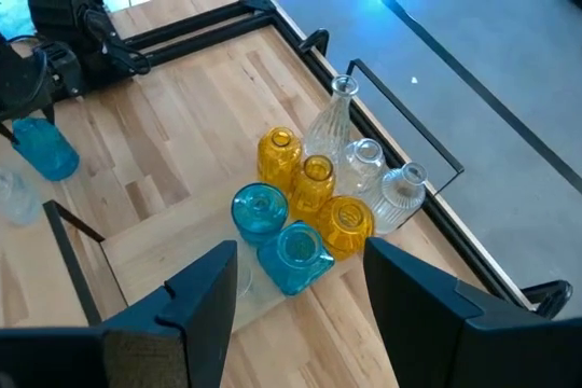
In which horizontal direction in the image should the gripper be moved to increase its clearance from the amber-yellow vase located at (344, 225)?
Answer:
left
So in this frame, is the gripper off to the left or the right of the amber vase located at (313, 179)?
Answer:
left
